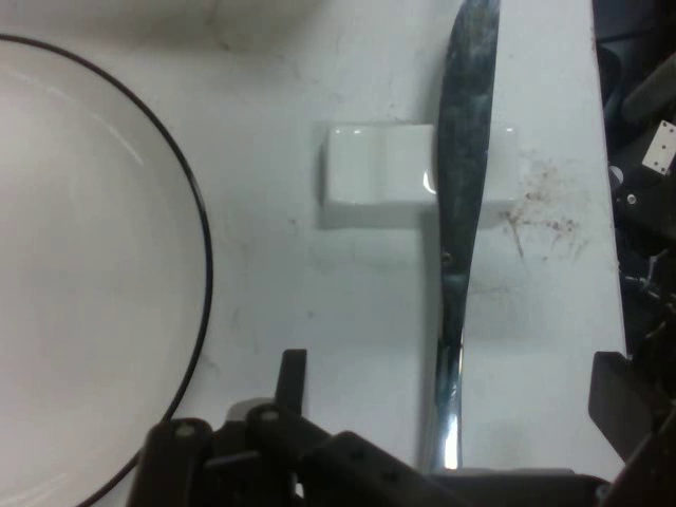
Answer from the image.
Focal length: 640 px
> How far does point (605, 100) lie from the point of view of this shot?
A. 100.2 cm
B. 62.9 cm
B.
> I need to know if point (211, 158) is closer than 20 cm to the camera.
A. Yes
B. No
B.
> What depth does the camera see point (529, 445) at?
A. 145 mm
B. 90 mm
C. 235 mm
C.
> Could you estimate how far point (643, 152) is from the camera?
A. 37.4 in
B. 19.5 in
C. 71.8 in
B.
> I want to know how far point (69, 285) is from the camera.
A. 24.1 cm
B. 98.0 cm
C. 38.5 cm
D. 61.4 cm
A.
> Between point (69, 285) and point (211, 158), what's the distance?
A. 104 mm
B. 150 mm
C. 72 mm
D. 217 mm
C.
